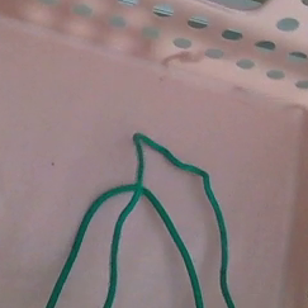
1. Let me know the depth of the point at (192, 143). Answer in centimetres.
Roughly 22.5 centimetres
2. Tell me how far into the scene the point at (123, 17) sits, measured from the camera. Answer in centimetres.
Roughly 20.5 centimetres
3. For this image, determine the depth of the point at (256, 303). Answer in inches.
Roughly 8.5 inches
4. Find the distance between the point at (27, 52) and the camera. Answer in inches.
Roughly 8.3 inches
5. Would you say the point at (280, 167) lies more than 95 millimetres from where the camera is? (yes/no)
Yes
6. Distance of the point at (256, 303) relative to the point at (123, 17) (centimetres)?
Roughly 13.3 centimetres
